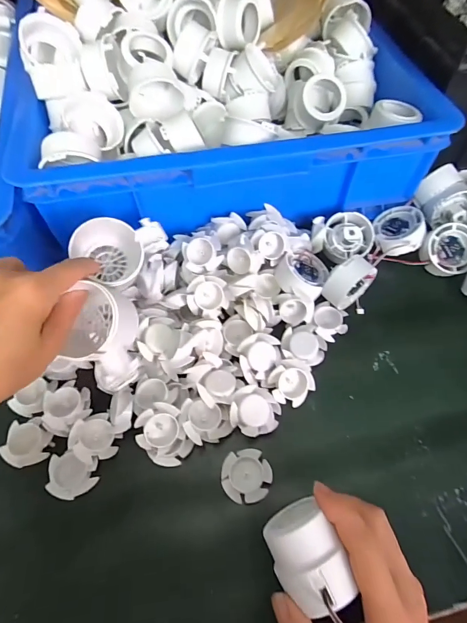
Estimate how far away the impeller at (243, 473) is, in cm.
30.3
